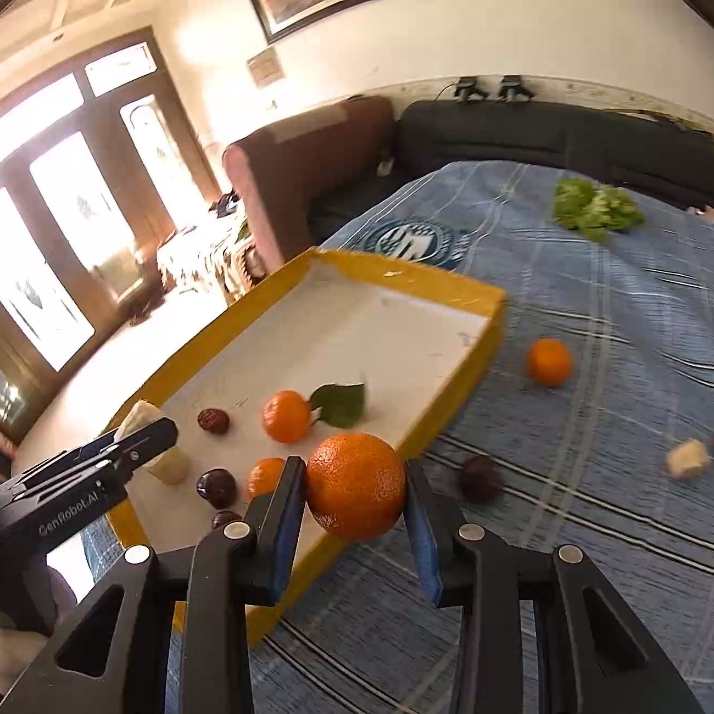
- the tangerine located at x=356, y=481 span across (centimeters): 3
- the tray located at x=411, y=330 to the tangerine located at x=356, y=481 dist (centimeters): 21
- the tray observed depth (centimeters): 29
